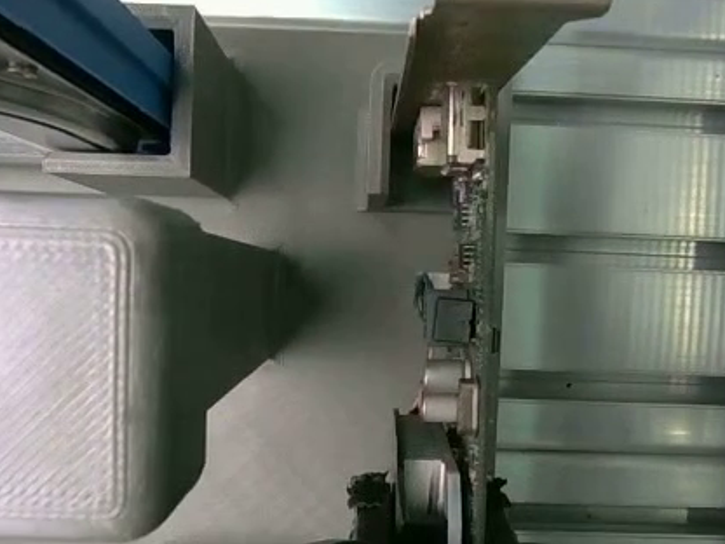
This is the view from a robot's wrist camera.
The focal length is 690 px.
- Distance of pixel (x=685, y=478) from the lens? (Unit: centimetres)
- 19.7 centimetres.
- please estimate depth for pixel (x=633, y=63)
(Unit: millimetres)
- 196 millimetres.
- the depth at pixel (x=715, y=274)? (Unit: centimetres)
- 19.6 centimetres.
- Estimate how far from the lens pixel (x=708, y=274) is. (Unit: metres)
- 0.196 metres.
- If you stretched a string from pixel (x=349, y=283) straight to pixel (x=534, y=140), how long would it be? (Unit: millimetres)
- 67 millimetres.
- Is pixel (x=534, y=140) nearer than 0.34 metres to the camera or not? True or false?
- True.
